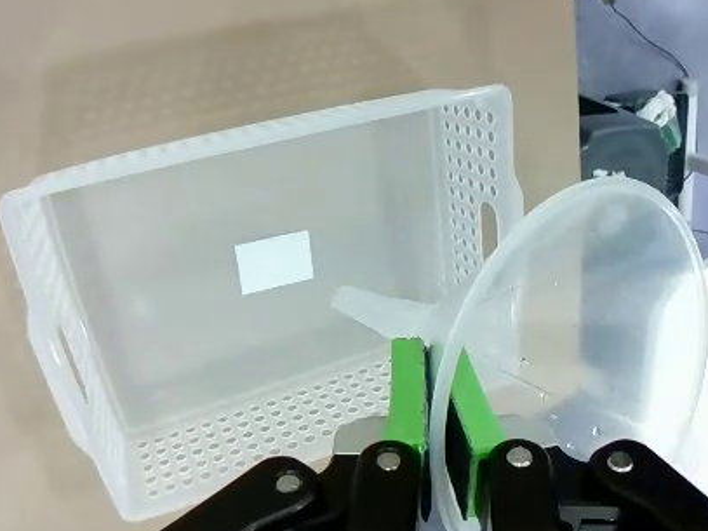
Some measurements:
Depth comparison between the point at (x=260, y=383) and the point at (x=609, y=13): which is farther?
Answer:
the point at (x=609, y=13)
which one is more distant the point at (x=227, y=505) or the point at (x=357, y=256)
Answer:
the point at (x=357, y=256)
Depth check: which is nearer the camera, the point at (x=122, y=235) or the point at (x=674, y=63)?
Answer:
the point at (x=122, y=235)
